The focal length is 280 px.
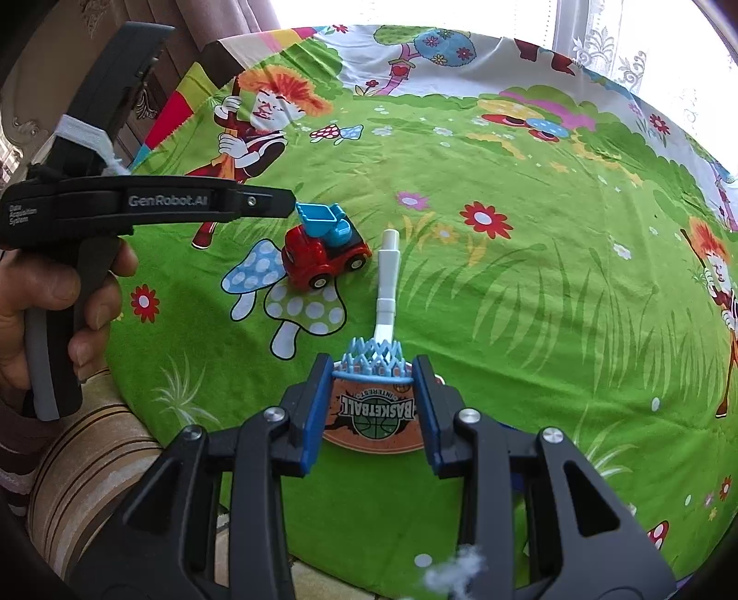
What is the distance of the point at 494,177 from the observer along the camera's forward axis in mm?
216

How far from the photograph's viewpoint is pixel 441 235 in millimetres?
191

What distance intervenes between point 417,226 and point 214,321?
160 mm

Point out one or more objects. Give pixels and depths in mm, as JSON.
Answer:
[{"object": "red toy truck", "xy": [325, 259], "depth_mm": 169}, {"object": "green cartoon blanket", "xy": [508, 300], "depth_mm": 163}]

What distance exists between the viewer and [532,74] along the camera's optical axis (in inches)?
11.35

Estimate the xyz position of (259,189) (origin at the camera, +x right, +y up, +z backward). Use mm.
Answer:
(-64, 55, -145)

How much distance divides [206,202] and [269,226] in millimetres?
121

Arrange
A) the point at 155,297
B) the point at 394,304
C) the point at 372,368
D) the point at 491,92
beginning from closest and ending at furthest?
the point at 372,368 → the point at 394,304 → the point at 155,297 → the point at 491,92

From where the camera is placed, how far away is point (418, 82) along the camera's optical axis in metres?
0.331

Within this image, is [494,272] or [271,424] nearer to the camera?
[271,424]

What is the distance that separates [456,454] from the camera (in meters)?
0.065

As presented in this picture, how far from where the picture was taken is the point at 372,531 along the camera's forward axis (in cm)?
11.0

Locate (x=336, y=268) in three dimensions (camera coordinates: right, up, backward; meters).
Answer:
(-0.023, 0.011, -0.177)

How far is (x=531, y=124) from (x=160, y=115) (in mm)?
428

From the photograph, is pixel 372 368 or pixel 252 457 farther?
pixel 372 368

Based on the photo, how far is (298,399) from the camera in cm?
8.6

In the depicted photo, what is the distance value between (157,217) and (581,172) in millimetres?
334

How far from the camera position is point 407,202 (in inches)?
8.26
